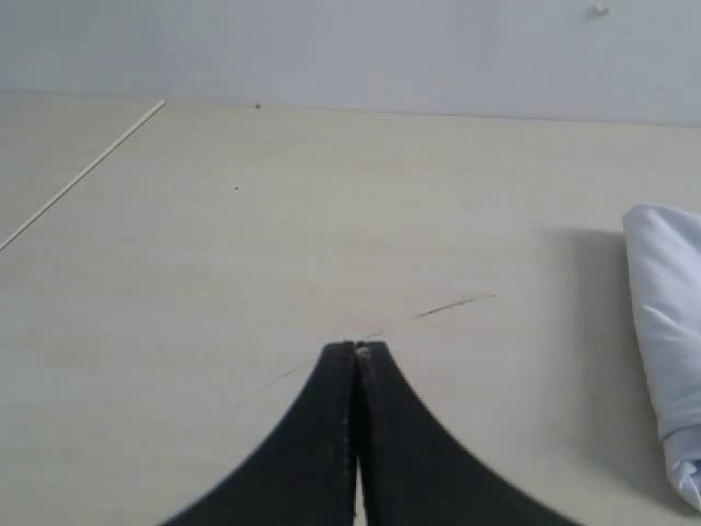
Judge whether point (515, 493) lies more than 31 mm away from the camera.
yes
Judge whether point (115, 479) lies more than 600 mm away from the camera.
no
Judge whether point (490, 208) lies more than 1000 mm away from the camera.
no
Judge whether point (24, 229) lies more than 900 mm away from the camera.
no
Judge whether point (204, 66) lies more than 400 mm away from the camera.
yes
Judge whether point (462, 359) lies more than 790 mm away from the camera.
no
